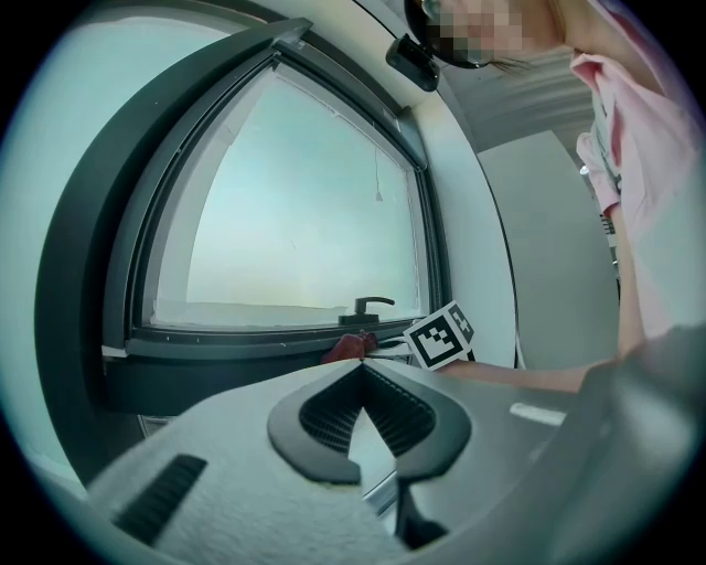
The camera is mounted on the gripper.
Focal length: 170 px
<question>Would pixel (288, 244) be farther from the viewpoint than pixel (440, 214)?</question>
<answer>no</answer>
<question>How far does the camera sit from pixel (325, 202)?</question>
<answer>395 mm</answer>
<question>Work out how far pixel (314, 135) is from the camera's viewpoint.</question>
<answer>394 mm</answer>
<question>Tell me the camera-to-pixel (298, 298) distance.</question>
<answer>313 mm</answer>
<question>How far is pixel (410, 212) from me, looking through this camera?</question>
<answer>747 mm</answer>
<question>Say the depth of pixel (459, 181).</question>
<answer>717 mm</answer>
